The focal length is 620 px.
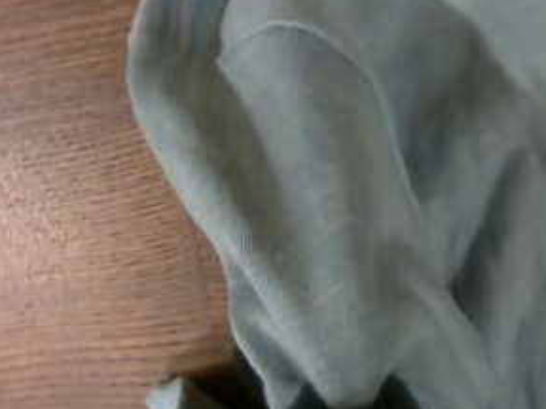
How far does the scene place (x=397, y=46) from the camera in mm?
165

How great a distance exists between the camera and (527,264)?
0.531 feet

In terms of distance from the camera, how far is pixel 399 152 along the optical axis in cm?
16.5

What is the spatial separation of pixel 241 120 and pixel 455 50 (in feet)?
0.204

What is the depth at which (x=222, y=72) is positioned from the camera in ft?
0.574

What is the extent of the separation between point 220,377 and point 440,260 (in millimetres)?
77

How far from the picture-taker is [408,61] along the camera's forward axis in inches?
6.50

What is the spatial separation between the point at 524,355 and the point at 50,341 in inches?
5.69

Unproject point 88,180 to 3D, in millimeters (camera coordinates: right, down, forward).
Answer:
(-56, -7, 197)

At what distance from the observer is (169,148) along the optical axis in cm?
18.1

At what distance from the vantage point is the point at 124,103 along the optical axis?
19.2cm

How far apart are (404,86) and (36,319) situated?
5.33 inches

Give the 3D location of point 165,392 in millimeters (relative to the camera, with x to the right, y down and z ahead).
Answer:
(-32, 58, 197)

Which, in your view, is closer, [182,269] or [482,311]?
[482,311]

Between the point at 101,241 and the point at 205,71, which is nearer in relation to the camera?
the point at 205,71

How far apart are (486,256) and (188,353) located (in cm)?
9.5

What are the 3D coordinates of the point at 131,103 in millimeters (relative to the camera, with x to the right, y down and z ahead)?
(-42, -31, 191)

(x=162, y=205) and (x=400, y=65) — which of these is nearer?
(x=400, y=65)

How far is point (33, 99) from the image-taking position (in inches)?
7.83

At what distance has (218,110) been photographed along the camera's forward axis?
17.4 centimetres
